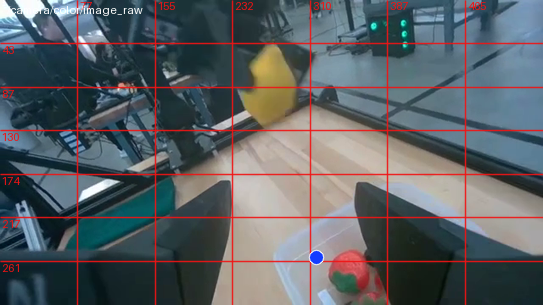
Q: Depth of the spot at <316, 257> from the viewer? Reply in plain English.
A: The spot at <316, 257> lies at roughly 31.4 centimetres from the camera.
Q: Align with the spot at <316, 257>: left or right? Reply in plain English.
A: The lateral correction needed for the spot at <316, 257> is to the right.
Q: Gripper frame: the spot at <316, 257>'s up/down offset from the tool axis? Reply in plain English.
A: In the wrist camera image, the vertical offset of the spot at <316, 257> from the gripper's pointing line is 16.8 centimetres down.
